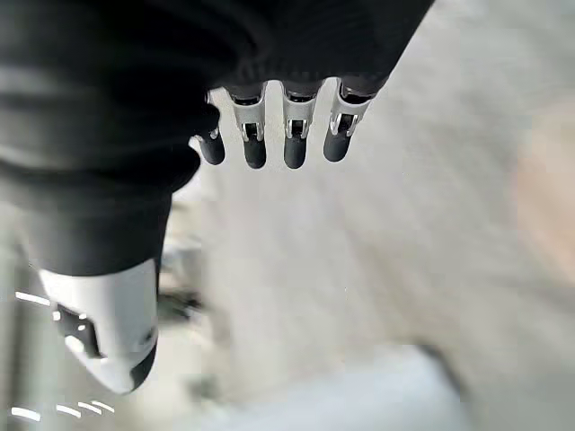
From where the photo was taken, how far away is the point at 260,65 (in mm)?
71

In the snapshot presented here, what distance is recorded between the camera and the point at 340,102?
0.488 ft

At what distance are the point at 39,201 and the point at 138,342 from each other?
63 millimetres

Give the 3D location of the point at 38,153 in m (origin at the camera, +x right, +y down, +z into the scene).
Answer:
(-0.038, -0.012, 0.046)

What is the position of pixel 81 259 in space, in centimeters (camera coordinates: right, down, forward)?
(-4.0, 0.6, 5.9)

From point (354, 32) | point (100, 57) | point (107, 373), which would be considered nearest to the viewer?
point (100, 57)

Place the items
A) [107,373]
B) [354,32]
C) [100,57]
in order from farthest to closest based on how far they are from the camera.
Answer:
1. [107,373]
2. [354,32]
3. [100,57]

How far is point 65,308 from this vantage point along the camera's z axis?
0.070 m

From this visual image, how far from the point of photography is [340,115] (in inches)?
6.34

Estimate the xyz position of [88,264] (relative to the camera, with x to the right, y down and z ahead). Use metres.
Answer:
(-0.040, 0.008, 0.061)

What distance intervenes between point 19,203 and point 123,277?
0.085 ft

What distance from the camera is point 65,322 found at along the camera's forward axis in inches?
2.83

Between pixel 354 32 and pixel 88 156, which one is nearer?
pixel 88 156

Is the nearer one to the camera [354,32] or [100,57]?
[100,57]

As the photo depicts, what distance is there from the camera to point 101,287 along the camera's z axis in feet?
0.220

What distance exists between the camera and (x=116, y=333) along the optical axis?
84mm

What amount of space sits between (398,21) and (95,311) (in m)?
0.108

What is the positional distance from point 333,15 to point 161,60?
0.133 ft

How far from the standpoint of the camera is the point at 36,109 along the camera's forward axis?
0.042 m

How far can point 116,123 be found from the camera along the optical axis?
0.045 metres

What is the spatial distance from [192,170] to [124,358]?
72 millimetres
